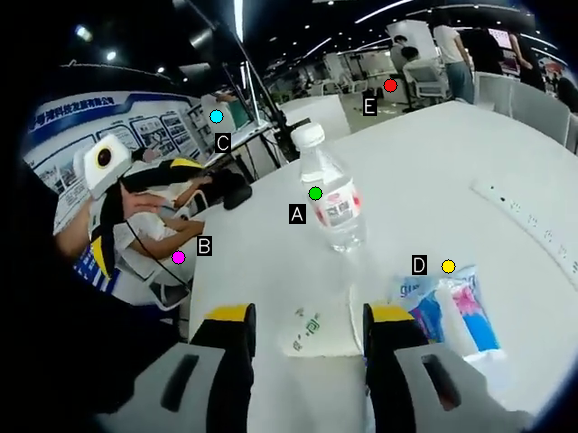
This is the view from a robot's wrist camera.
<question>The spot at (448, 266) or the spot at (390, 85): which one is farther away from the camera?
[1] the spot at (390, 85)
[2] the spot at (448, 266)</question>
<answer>[1] the spot at (390, 85)</answer>
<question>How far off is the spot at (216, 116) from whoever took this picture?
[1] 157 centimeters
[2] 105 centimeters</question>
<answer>[1] 157 centimeters</answer>
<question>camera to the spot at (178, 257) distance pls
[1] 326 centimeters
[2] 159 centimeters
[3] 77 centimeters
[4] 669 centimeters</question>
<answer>[3] 77 centimeters</answer>
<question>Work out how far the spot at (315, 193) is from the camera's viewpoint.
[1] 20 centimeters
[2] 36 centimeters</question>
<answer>[1] 20 centimeters</answer>
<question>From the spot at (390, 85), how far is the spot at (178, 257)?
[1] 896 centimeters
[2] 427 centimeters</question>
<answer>[2] 427 centimeters</answer>
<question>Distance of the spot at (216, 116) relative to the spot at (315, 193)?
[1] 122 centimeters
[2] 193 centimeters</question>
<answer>[2] 193 centimeters</answer>
